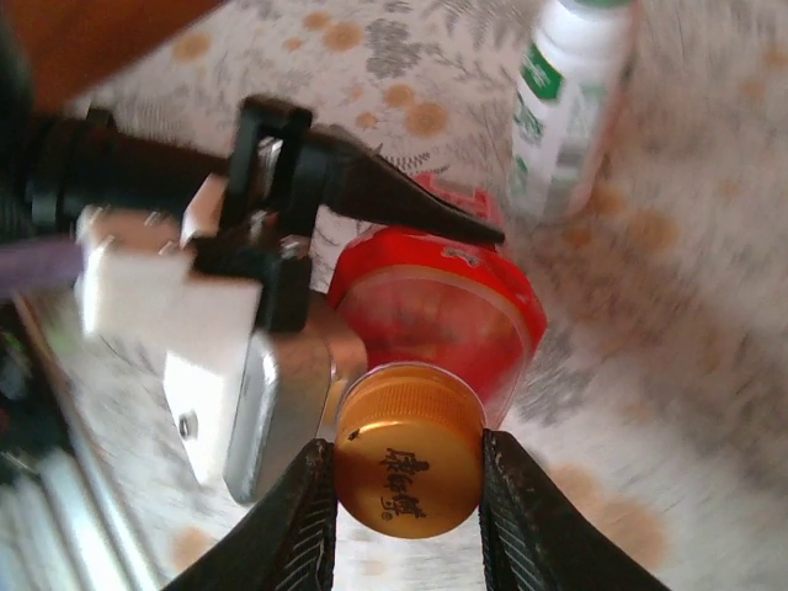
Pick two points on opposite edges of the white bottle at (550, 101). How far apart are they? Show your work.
Physical size ≈ 5.3 cm
Edge pixels: (517, 92), (605, 117)
Size in pixels = √((605 − 517)² + (117 − 92)²) = 91 px
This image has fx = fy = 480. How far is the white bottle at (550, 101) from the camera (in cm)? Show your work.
Depth = focal length × physical size / size in pixels = 480 × 5.3 / 91 = 28.0 cm
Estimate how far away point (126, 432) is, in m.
0.373
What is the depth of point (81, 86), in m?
0.563
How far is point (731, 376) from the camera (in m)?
0.320
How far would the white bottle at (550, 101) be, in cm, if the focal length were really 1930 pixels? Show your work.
Depth = focal length × physical size / size in pixels = 1930 × 5.3 / 91 = 112.4 cm
